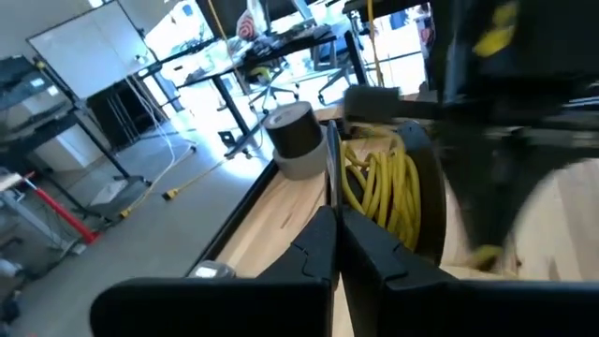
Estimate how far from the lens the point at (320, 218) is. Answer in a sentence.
It's roughly 0.09 metres from the lens.

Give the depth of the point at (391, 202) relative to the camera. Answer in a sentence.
I'd estimate 0.12 metres.

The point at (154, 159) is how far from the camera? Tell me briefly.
Depth: 3.86 metres.

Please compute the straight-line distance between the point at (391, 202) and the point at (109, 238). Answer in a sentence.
They're about 3.18 metres apart.

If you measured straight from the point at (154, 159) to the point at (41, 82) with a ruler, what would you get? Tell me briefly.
~1.40 metres

